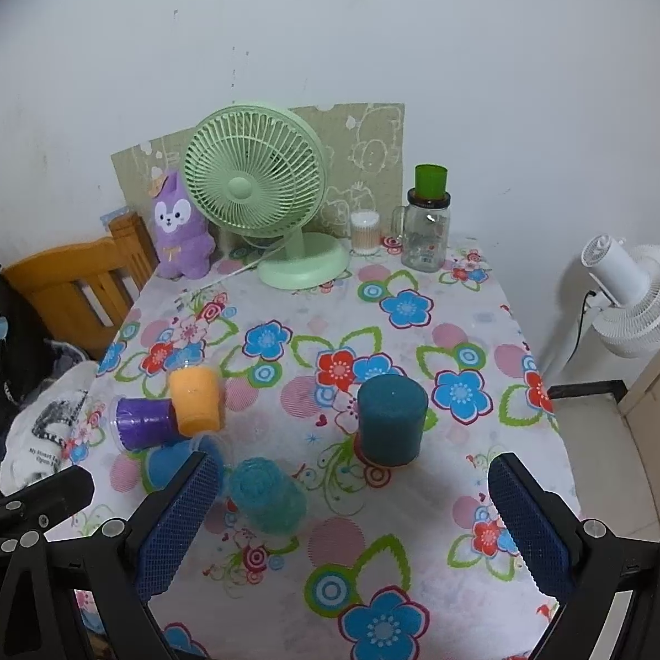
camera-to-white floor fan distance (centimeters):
53
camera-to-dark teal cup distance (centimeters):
29
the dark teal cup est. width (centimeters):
6
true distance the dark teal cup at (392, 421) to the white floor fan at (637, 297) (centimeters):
65
